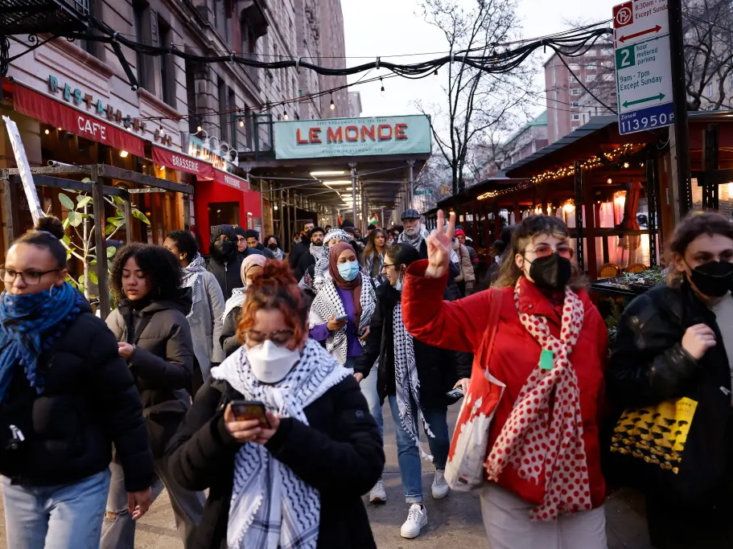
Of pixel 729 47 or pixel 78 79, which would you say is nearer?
pixel 78 79

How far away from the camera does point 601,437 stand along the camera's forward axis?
2743 millimetres

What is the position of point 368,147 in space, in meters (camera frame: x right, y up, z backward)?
(0.08, 4.03, -20.39)

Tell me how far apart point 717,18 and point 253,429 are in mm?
23414

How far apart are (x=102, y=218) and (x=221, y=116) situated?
19.4 m

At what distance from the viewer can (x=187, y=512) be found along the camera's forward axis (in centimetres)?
345

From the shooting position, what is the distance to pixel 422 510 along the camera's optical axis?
4.25 meters

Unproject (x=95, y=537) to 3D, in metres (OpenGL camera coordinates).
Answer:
(-1.10, -1.07, -2.61)

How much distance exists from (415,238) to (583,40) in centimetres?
629

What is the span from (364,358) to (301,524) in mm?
2605

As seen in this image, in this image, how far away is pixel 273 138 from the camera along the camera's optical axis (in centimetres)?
2154

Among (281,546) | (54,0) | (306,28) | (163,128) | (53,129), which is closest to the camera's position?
(281,546)

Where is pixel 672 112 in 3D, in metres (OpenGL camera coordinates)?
(2.38, 1.27, -5.04)

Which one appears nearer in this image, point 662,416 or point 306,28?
point 662,416

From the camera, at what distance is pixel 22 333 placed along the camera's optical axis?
2474 mm

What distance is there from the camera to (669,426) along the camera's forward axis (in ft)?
8.36

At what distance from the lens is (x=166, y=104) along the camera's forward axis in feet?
55.9

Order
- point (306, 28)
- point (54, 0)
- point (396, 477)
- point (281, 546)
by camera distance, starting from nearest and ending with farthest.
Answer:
1. point (281, 546)
2. point (396, 477)
3. point (54, 0)
4. point (306, 28)

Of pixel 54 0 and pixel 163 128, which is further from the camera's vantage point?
pixel 163 128

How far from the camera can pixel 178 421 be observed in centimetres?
349

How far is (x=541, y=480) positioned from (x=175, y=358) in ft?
6.51

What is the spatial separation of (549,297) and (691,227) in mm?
638

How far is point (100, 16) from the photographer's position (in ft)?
44.1
